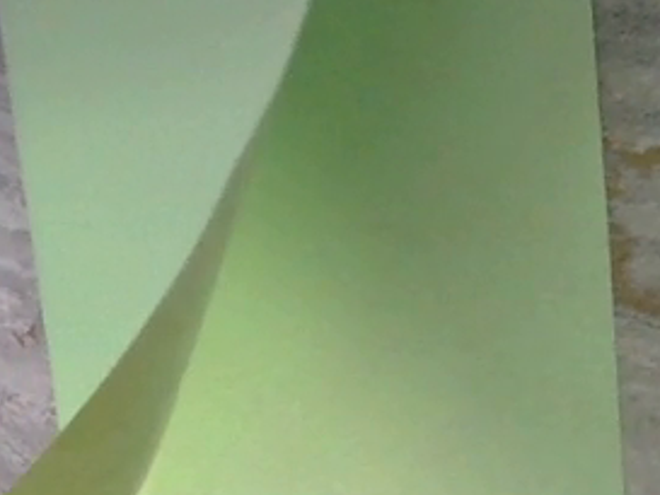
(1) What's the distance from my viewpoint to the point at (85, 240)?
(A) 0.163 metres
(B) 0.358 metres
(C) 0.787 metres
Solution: (A)
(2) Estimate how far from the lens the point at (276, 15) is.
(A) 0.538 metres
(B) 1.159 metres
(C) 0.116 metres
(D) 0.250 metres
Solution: (C)
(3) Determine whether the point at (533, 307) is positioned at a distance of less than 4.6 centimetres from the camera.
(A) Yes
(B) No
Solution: (B)
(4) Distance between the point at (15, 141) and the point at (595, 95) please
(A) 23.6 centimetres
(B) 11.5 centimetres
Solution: (B)
